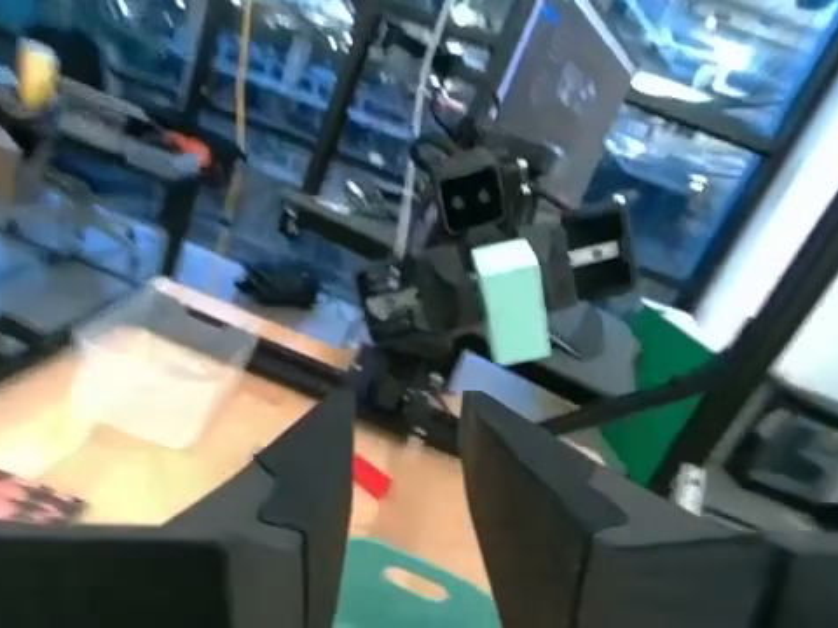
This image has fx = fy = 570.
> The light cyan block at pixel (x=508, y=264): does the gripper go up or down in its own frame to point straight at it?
Move down.
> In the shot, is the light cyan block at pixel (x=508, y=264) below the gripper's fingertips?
No.
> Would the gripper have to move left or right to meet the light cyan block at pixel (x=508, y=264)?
I'd say right.
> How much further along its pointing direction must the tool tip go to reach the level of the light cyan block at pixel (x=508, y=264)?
Close to 224 millimeters.
